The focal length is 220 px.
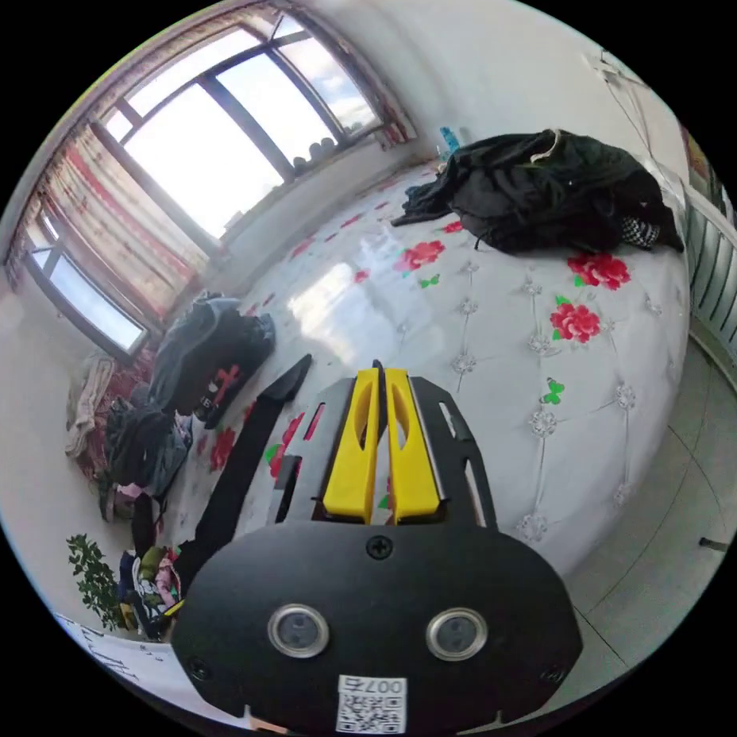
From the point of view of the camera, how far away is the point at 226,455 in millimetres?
589

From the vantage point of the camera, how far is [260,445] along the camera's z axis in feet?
1.704

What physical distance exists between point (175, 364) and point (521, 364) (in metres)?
0.870

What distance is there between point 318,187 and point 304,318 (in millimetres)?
1721

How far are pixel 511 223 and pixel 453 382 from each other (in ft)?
1.331

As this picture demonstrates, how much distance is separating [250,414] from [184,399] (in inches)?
10.70

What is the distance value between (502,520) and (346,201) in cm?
239.5

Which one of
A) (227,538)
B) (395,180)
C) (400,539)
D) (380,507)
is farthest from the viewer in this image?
(395,180)

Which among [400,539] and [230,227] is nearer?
[400,539]

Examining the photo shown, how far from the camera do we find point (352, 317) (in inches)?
24.01

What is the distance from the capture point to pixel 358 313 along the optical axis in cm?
60.6

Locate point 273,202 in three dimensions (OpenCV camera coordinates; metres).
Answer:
(-0.819, -1.442, 1.517)

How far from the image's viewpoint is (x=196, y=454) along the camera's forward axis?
27.97 inches

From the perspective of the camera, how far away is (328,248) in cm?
112.7

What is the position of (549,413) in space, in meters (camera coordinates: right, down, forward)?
(0.251, 0.060, 0.244)

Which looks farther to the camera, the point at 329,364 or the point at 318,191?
the point at 318,191

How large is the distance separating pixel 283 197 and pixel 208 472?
208.1 cm

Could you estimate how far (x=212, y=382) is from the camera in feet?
2.209

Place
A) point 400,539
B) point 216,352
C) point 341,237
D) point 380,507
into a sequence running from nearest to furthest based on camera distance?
1. point 400,539
2. point 380,507
3. point 216,352
4. point 341,237

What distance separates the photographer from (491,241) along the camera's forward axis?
459 millimetres

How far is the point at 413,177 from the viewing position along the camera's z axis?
53.81 inches

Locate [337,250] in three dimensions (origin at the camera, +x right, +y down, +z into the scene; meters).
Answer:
(-0.157, -0.592, 1.027)

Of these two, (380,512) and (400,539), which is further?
(380,512)
